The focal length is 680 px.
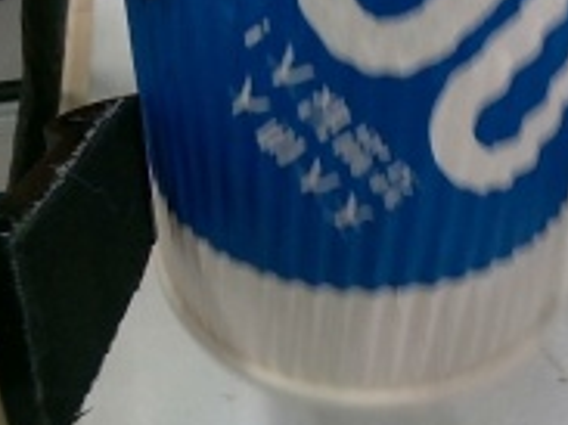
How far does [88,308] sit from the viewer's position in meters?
0.089

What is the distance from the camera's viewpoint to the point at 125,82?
32.7 centimetres

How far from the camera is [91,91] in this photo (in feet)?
1.065

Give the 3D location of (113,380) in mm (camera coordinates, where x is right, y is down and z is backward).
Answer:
(-51, 50, -212)

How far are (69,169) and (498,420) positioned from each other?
0.148 m

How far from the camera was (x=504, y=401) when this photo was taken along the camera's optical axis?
0.191 metres

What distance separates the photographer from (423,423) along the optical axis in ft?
0.622

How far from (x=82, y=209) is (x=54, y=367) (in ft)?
0.063

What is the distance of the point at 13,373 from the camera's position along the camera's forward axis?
0.077 meters

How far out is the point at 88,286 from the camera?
3.49 inches

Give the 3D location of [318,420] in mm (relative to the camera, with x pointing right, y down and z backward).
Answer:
(10, 59, -194)

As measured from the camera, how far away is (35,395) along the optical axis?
78mm

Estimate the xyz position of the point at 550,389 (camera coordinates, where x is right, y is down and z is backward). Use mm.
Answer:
(77, 51, -191)

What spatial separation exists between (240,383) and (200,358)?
0.016 meters

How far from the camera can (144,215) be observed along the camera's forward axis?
10.6 centimetres

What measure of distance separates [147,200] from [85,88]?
23.8 centimetres
